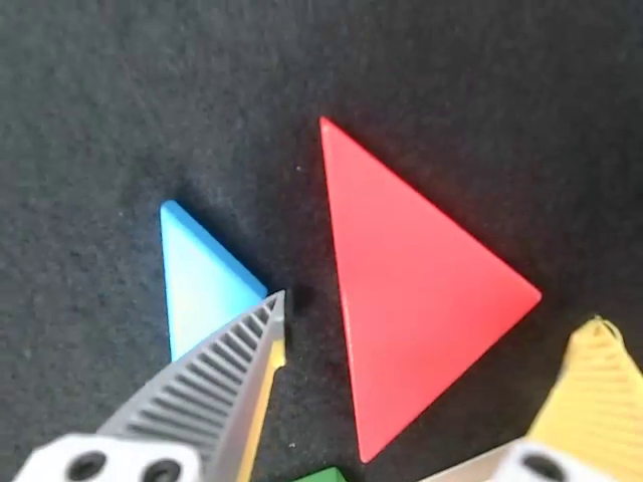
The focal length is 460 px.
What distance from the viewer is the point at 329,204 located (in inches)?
4.47

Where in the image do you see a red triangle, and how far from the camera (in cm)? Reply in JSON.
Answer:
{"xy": [412, 291], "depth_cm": 11.4}

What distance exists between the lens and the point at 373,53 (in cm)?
10.1

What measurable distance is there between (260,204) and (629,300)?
3.92 inches

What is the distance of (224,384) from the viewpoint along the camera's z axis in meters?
0.091

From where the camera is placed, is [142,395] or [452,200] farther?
[452,200]

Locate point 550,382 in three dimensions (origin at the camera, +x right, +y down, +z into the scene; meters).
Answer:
(0.067, 0.041, 0.129)

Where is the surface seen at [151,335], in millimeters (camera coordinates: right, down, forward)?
(-45, 28, 128)

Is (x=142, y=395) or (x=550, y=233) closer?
(x=142, y=395)

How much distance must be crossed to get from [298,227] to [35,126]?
2.65 inches

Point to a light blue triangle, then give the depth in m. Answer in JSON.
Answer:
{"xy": [202, 282], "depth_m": 0.115}

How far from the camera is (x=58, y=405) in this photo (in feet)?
0.451

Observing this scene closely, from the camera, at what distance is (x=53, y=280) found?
0.405ft

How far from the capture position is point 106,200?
0.377 ft

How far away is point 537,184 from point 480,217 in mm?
15

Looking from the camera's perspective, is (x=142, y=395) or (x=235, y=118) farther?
(x=235, y=118)

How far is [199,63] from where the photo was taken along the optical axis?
103 mm

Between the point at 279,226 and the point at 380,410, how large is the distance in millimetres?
54

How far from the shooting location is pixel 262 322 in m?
0.106
